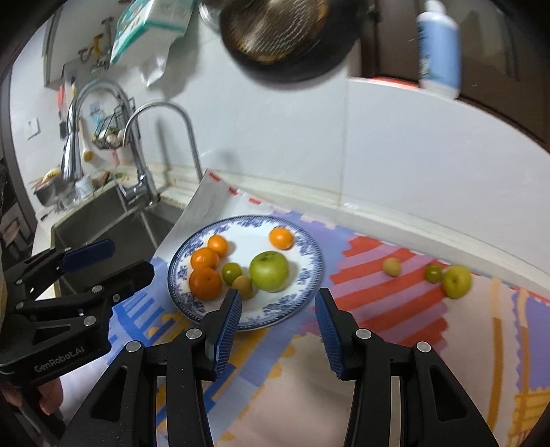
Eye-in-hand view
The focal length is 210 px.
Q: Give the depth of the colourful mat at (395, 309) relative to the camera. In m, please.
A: 0.223m
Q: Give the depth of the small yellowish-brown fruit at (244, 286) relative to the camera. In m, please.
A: 0.241m
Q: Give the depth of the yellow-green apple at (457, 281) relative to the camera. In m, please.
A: 0.200m
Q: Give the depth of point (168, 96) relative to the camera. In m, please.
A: 0.387m
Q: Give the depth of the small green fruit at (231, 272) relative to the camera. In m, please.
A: 0.259m
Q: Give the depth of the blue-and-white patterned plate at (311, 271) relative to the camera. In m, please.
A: 0.270m
